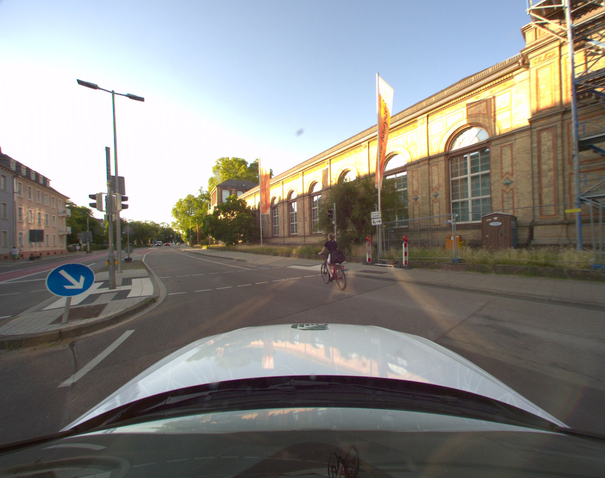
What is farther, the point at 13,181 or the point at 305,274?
the point at 13,181

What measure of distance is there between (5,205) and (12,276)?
27271 millimetres

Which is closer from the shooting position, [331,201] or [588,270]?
[588,270]

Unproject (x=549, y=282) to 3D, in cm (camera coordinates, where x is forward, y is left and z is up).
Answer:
(650, -697, -126)

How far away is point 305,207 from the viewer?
2689cm

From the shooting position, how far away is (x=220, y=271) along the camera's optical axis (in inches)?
461

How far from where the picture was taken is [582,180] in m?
9.18

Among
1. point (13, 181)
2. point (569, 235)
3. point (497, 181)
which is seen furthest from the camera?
point (13, 181)

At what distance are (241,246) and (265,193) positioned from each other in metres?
8.92

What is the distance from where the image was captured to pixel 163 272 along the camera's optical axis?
1133cm

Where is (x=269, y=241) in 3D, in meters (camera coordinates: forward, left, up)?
(34.94, 5.71, -0.58)

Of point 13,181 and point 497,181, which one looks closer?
point 497,181

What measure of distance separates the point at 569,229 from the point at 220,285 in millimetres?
14497

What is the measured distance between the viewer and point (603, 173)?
8935 millimetres

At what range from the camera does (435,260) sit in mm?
9848

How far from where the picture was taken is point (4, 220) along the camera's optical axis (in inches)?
1086

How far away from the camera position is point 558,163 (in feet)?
32.1

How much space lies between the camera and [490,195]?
12755 millimetres

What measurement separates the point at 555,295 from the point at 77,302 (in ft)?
38.3

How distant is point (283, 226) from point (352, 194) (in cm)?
1843

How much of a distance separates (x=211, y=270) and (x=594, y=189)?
56.1ft

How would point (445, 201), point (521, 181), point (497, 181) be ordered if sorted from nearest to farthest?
point (521, 181) → point (497, 181) → point (445, 201)

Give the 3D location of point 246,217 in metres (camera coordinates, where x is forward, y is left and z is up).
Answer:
(32.19, 8.64, 2.77)
